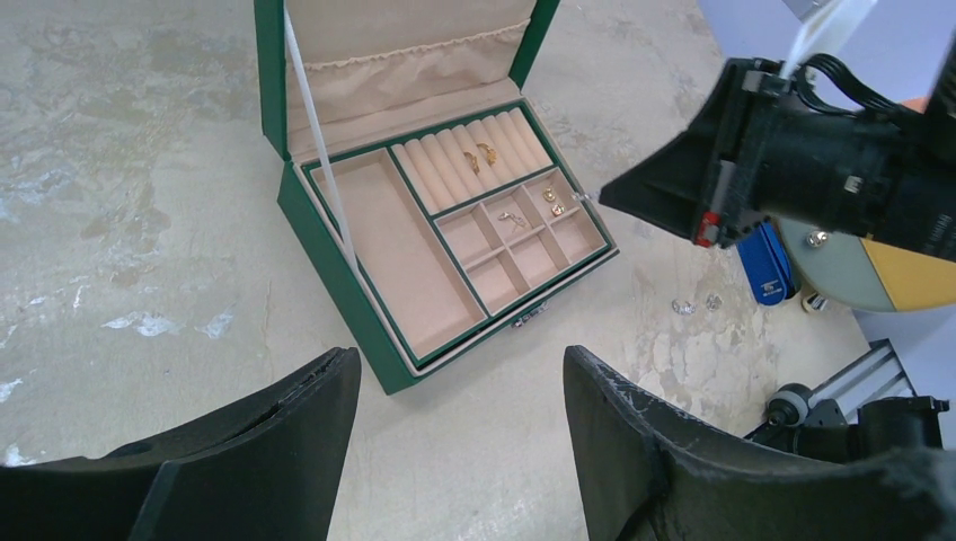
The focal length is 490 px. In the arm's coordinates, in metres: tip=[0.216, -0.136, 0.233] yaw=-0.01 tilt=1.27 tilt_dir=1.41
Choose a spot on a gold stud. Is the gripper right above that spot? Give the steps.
Gold stud: at (489, 151)
Spot straight below the gripper: (332, 426)
Gap right in the picture ~ 0.090 m
Gap up in the picture ~ 0.216 m
Picture right, in the arm's axes = (cos(yaw), sin(yaw)) = (cos(-0.01), sin(-0.01)) = (1.000, -0.010)
Picture up, in the arm's axes = (-sin(yaw), cos(yaw)) = (0.010, 1.000)
Move = gap right * picture right + gap up * picture up = 0.090 * (1.000, -0.010) + 0.216 * (0.010, 1.000) = (0.092, 0.215) m
New position = tip + move = (0.216, -0.136) + (0.092, 0.215) = (0.308, 0.079) m
Length of the move = sqrt(0.092**2 + 0.215**2) = 0.234 m
Lined up (within 0.02 m)? 0.234 >= 0.02, so no
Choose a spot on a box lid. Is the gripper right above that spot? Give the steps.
Box lid: at (392, 53)
Spot straight below the gripper: (332, 426)
Gap right in the picture ~ -0.008 m, after correcting for the viewing angle (in raw pixels, the point is right of the landing spot)
Gap up in the picture ~ 0.230 m
Picture right, in the arm's axes = (cos(yaw), sin(yaw)) = (cos(-0.01), sin(-0.01)) = (1.000, -0.010)
Picture up, in the arm's axes = (-sin(yaw), cos(yaw)) = (0.010, 1.000)
Move = gap right * picture right + gap up * picture up = -0.008 * (1.000, -0.010) + 0.230 * (0.010, 1.000) = (-0.006, 0.230) m
New position = tip + move = (0.216, -0.136) + (-0.006, 0.230) = (0.210, 0.094) m
Length of the move = sqrt((-0.006)**2 + 0.230**2) = 0.230 m
Lined up (within 0.02 m)? 0.230 >= 0.02, so no
